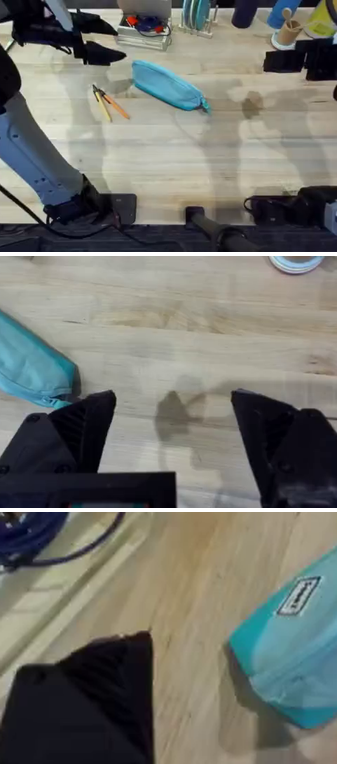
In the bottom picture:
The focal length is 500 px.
Input: How far away from the viewer does the surface at (308, 653) sit? [inches] Leave out the unit.
Output: 10.1
Input: From where the camera stands, is the surface at (102, 741) or the surface at (266, 756) closer?
Output: surface at (102, 741)
Input: which is nearer, the surface at (263, 658) or the surface at (164, 560)
Output: surface at (263, 658)
Input: Tell me the distance from the camera to the surface at (197, 639). [inches] Leave out the unit.
Output: 13.0
Input: Please report the distance between the lens and the surface at (40, 735). [inches] Leave out the unit.
Output: 4.6
